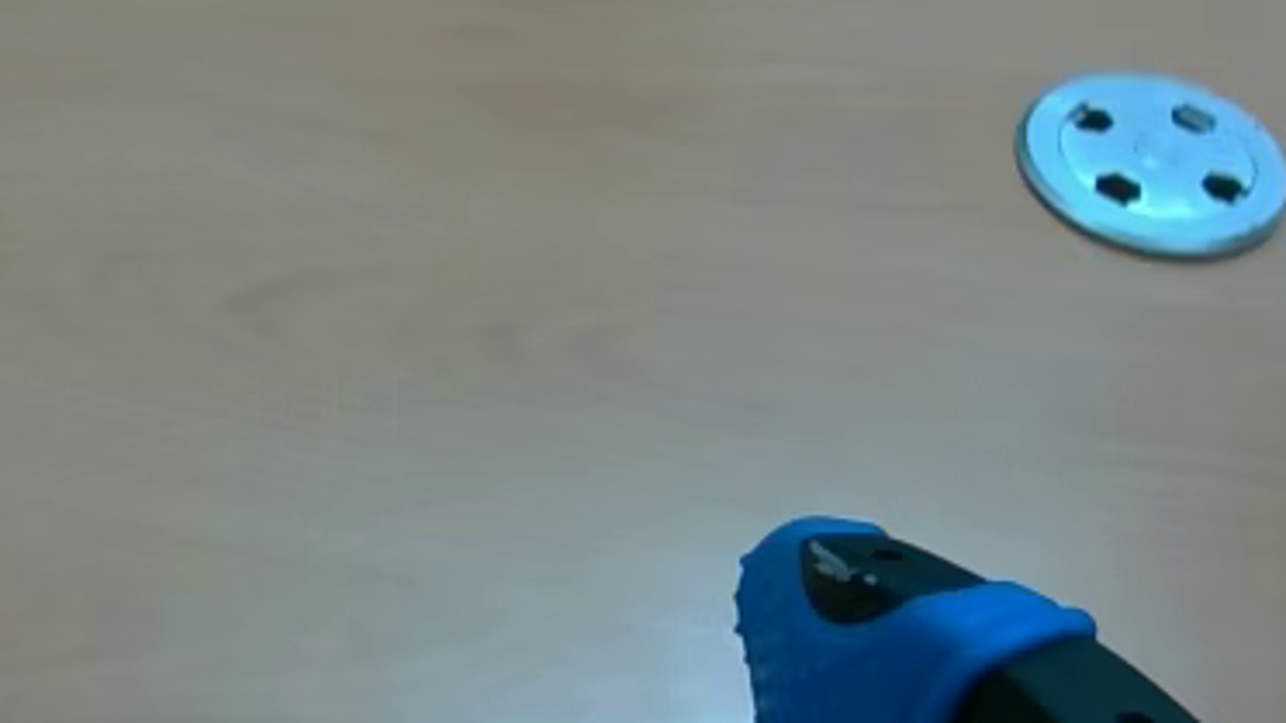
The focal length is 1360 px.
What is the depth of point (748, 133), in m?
0.405
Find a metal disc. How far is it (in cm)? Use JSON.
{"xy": [1156, 164], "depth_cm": 39.0}
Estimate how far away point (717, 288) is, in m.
0.372
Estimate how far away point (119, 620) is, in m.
0.316
